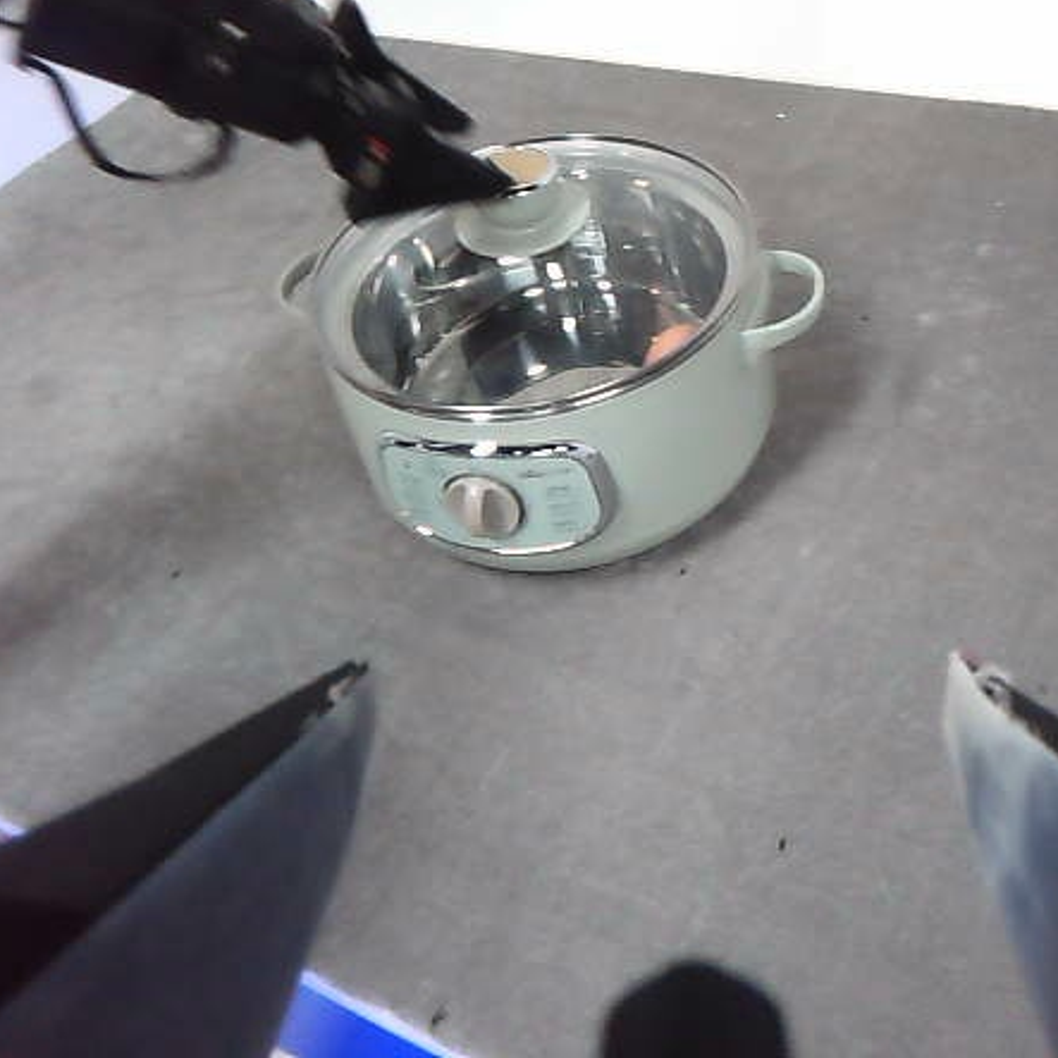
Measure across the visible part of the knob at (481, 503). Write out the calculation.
Physical size: about 3.8 cm
Edges: (456, 478), (510, 532)
Size in pixels = sqrt((510 - 456)^2 + (532 - 478)^2) = 76 px
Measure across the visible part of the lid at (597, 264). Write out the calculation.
Physical size: about 23.2 cm
Edges: (319, 318), (749, 236)
Size in pixels = sqrt((749 - 319)^2 + (318 - 236)^2) = 438 px
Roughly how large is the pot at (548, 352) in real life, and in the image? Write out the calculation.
Physical size: about 23.4 cm
Edges: (364, 459), (757, 247)
Size in pixels = sqrt((757 - 364)^2 + (459 - 247)^2) = 447 px
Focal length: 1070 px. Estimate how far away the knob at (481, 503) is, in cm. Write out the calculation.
Depth = focal length * physical size / size in pixels = 1070 * 3.8 / 76 = 53.5 cm
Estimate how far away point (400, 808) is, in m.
0.518
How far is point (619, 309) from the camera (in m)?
0.673
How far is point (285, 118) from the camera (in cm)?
46.9
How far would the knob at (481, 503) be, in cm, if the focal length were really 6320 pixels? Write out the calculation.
Depth = focal length * physical size / size in pixels = 6320 * 3.8 / 76 = 316.0 cm
